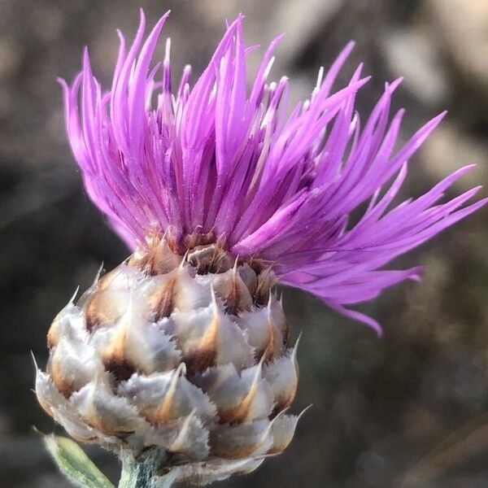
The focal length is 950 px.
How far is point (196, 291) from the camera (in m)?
0.053
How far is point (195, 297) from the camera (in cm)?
5.3
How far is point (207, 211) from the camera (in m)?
0.056
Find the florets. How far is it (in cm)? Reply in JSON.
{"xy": [256, 166], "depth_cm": 5.6}
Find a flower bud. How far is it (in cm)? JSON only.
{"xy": [177, 361], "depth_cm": 5.2}
